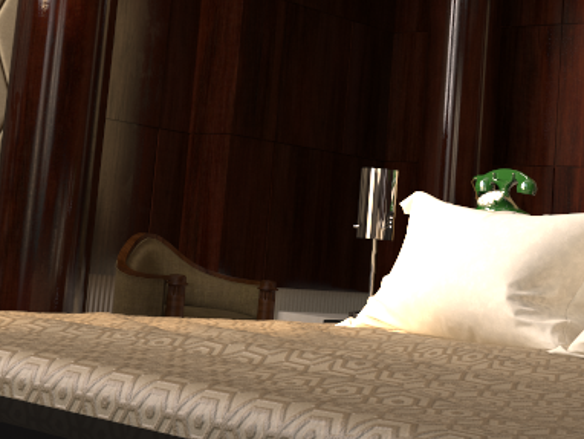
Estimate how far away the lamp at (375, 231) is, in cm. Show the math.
Edges: (379, 167), (370, 297)
Real size ≈ 33.7 cm
Size in pixels = √((379 − 370)² + (297 − 167)²) = 130 px
Focal length ≈ 1360 px
Depth = focal length × real size / size in pixels = 1360 × 33.7 / 130 = 352.6 cm
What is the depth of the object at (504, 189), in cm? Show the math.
Edges: (473, 187), (536, 187)
Real size ≈ 16.6 cm
Size in pixels = 536 − 473 = 63 px
Depth = focal length × real size / size in pixels = 1360 × 16.6 / 63 = 358.3 cm
